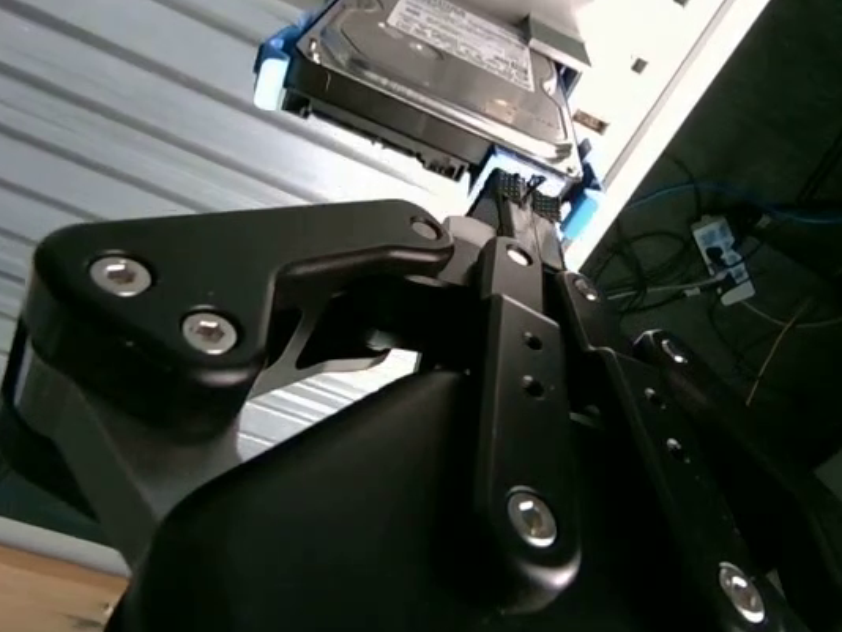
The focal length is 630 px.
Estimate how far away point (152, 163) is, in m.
0.376
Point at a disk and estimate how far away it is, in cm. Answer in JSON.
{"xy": [450, 49], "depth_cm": 23.4}
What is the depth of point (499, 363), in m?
0.085
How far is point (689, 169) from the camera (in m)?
1.242
